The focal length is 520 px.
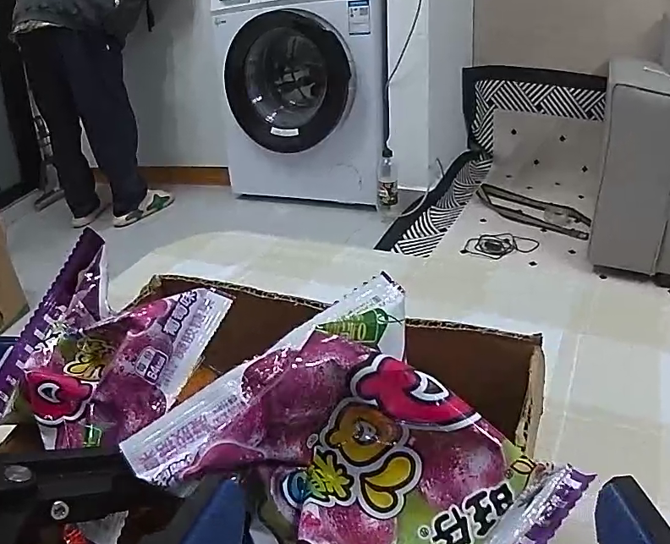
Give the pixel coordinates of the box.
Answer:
(515, 387)

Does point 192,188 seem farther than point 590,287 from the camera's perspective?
Yes

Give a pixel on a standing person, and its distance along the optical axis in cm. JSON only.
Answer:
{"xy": [90, 42], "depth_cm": 157.7}

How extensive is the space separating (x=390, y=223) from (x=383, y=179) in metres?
0.170

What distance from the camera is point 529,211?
181.5 cm

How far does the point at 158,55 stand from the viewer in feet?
6.764

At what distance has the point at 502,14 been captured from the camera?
1.828 metres

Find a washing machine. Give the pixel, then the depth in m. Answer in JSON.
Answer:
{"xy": [304, 84], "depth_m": 1.848}

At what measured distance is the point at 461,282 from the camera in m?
0.459

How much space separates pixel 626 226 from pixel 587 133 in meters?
0.806

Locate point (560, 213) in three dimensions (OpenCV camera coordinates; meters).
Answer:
(0.808, -0.230, 1.755)

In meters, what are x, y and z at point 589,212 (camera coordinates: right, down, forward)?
(0.921, -0.242, 1.741)

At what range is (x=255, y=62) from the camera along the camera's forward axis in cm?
180.0

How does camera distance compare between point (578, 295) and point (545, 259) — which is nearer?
point (578, 295)

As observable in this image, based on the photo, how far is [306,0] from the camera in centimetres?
157.3

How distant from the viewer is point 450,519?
0.118m

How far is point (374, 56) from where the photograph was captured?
63.03 inches

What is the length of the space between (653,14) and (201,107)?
183.6 cm

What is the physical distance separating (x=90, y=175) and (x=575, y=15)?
6.783 ft

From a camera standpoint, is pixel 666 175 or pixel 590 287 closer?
pixel 590 287
